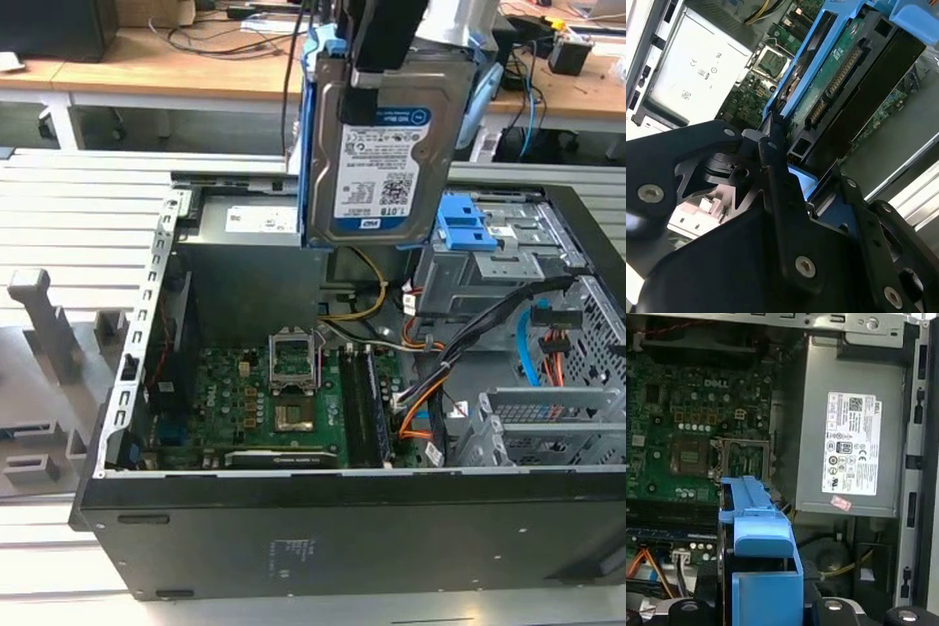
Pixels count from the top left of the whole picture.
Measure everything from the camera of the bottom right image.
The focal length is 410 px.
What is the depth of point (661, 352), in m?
0.34
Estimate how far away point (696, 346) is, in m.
0.31
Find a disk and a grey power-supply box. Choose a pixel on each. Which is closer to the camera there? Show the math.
Disk: pixel (760, 552), depth ≈ 12.7 cm
Grey power-supply box: pixel (854, 437), depth ≈ 31.5 cm
Depths: 12.7 < 31.5
Closer: disk
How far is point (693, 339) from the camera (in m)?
0.31
